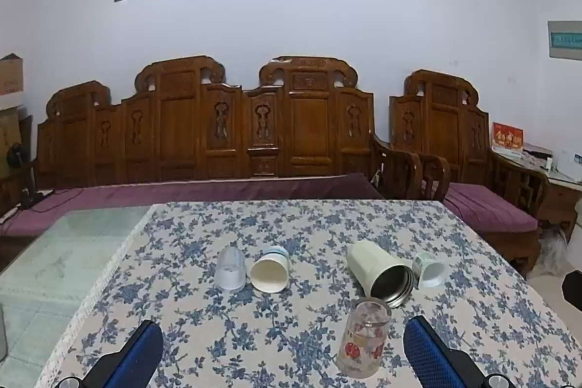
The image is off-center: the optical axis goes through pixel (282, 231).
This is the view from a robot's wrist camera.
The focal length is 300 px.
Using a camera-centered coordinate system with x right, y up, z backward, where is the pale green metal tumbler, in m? (0.155, -0.058, -0.471)
